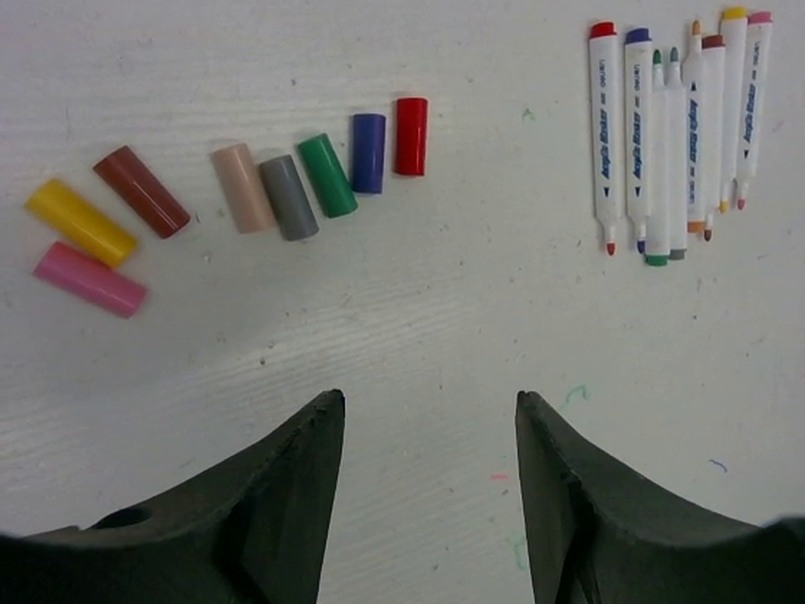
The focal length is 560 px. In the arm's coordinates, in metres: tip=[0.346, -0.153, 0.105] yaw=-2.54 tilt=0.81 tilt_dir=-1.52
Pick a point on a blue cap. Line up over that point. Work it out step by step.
Blue cap: pixel (368, 127)
Spot straight below the gripper: (335, 328)
Offset right in the image ≈ 0.013 m
Offset up in the image ≈ 0.079 m
Image right, in the arm's axes = (cos(yaw), sin(yaw)) = (cos(-2.54), sin(-2.54)) = (-0.824, -0.566)
Image up, in the arm's axes = (-sin(yaw), cos(yaw)) = (0.566, -0.824)
Move = offset right · image right + offset up · image up = 0.013 · (-0.824, -0.566) + 0.079 · (0.566, -0.824) = (0.034, -0.072) m
Target = tip + move = (0.346, -0.153) + (0.034, -0.072) = (0.380, -0.225) m
Length of the move = √(0.034² + (-0.072)²) = 0.080 m
Already lined up (within 0.02 m)? 0.080 ≥ 0.02, so no
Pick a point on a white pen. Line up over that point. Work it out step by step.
White pen: pixel (601, 42)
Spot straight below the gripper: (335, 328)
Offset right in the image ≈ 0.129 m
Offset up in the image ≈ 0.126 m
Image right, in the arm's axes = (cos(yaw), sin(yaw)) = (cos(-2.54), sin(-2.54)) = (-0.824, -0.566)
Image up, in the arm's axes = (-sin(yaw), cos(yaw)) = (0.566, -0.824)
Move = offset right · image right + offset up · image up = 0.129 · (-0.824, -0.566) + 0.126 · (0.566, -0.824) = (-0.035, -0.177) m
Target = tip + move = (0.346, -0.153) + (-0.035, -0.177) = (0.311, -0.330) m
Length of the move = √((-0.035)² + (-0.177)²) = 0.180 m
Already lined up (within 0.02 m)? 0.180 ≥ 0.02, so no
